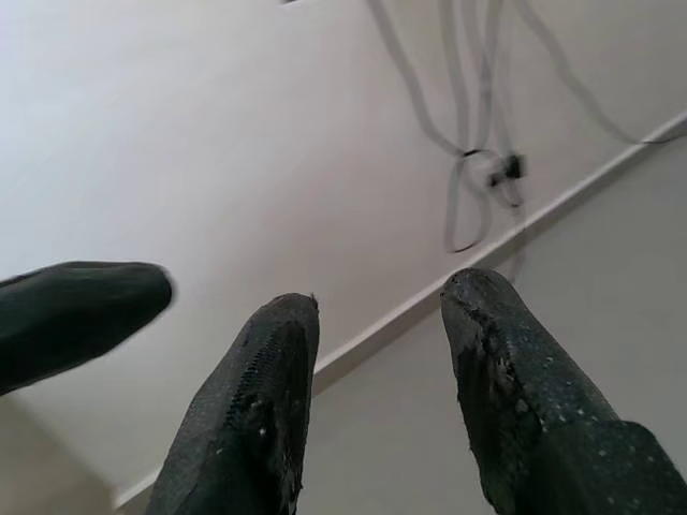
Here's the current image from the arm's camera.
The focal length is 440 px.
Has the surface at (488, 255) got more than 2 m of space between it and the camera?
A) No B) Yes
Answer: A)
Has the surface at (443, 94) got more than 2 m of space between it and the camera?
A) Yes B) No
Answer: B)
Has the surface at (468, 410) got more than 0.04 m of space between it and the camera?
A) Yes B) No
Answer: A)
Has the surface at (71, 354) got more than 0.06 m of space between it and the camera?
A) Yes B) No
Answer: A)
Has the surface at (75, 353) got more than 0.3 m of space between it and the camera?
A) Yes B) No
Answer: B)
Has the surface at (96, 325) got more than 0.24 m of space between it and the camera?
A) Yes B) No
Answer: B)
